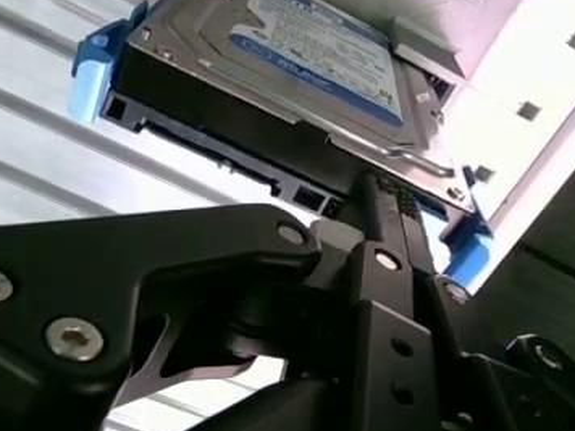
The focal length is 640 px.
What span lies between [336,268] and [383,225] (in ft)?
0.079

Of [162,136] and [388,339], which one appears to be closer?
[388,339]

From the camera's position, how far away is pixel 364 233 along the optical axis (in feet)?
0.464

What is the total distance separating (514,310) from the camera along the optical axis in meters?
1.332

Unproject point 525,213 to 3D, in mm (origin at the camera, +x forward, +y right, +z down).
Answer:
(343, 131, -1)

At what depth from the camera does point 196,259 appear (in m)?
0.097

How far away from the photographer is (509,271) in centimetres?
128.6

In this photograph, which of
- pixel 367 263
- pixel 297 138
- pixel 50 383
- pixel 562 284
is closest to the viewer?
pixel 50 383

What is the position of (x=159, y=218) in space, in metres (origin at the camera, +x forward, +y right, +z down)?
(0.103, -0.020, 0.001)

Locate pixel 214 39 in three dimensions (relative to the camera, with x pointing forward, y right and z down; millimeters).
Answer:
(181, -20, -48)

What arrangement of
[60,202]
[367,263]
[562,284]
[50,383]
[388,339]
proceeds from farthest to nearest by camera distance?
[562,284] > [60,202] > [367,263] > [388,339] > [50,383]

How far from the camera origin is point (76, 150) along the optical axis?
0.345 meters

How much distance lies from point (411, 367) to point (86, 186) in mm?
297

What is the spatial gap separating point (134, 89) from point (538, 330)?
1353 millimetres

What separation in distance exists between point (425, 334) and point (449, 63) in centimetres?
20.4

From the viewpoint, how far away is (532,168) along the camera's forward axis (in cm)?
33.2

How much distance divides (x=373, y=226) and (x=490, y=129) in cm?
20.7

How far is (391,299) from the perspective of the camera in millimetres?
108

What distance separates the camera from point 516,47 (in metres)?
0.302

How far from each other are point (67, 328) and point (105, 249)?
0.69 inches

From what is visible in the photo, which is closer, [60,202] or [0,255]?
[0,255]

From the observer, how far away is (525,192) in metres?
0.338

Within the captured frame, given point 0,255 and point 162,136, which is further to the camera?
point 162,136
